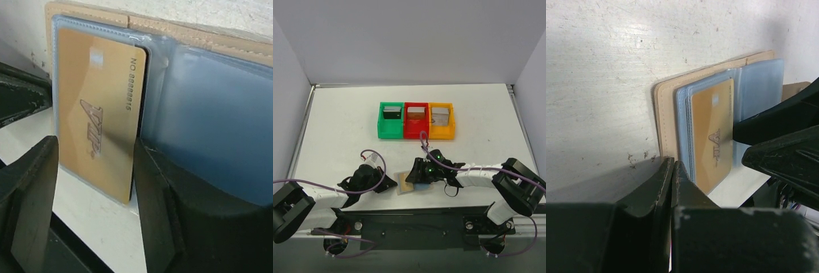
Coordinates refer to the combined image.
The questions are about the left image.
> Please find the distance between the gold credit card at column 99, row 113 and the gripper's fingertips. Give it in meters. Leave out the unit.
0.017
